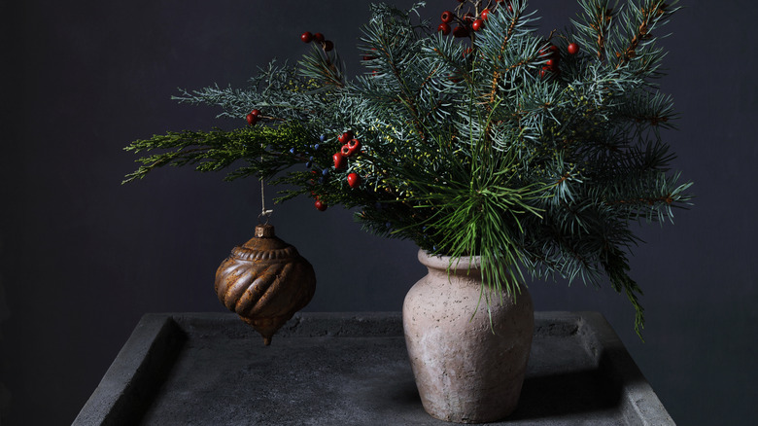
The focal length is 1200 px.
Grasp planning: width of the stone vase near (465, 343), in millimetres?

112 mm

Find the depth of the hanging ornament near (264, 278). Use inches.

41.5 in

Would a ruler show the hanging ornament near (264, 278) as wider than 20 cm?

no

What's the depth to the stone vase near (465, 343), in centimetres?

104.0 cm

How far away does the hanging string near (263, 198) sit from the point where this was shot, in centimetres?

110.2 cm

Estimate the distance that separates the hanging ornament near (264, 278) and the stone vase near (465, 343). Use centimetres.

18.5 cm

